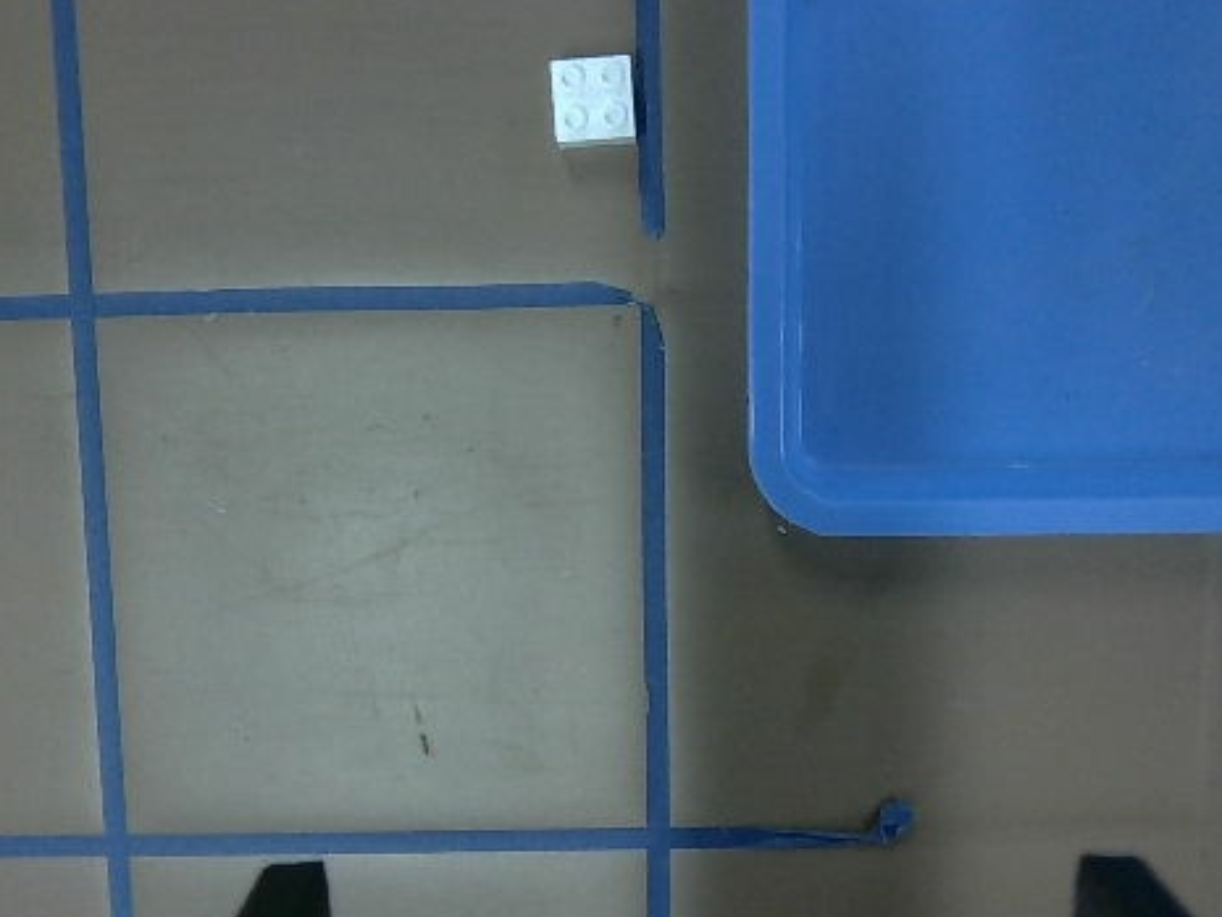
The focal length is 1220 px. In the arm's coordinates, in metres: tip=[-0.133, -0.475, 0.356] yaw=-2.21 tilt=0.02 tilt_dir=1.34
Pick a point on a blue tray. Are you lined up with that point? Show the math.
Blue tray: at (1099, 103)
Going straight down, the gripper lands at: (656, 475)
Error right in the picture ~ 0.183 m
Error up in the picture ~ 0.152 m
Picture right, in the arm's axes = (cos(yaw), sin(yaw)) = (cos(-2.21), sin(-2.21)) = (-0.597, -0.803)
Picture up, in the arm's axes = (-sin(yaw), cos(yaw)) = (0.803, -0.597)
Move = error right * picture right + error up * picture up = 0.183 * (-0.597, -0.803) + 0.152 * (0.803, -0.597) = (0.013, -0.238) m
New position = tip + move = (-0.133, -0.475) + (0.013, -0.238) = (-0.120, -0.713) m
Length of the move = sqrt(0.013**2 + (-0.238)**2) = 0.238 m
Lined up (within 0.02 m)? 0.238 >= 0.02, so no
